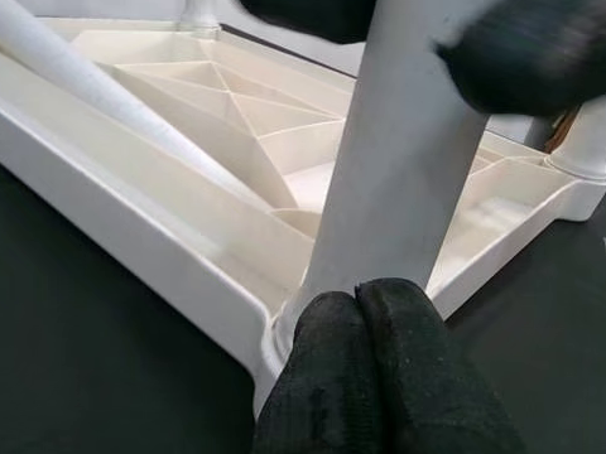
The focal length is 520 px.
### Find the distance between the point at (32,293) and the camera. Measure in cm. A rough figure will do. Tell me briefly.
Maybe 22 cm.

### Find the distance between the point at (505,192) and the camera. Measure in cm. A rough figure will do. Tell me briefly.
Maybe 41 cm.

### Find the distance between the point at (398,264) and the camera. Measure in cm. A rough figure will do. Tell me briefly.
Maybe 13 cm.

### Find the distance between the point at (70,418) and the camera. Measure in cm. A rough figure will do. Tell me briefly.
Maybe 17 cm.

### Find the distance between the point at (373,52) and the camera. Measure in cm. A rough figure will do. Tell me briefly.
Maybe 12 cm.

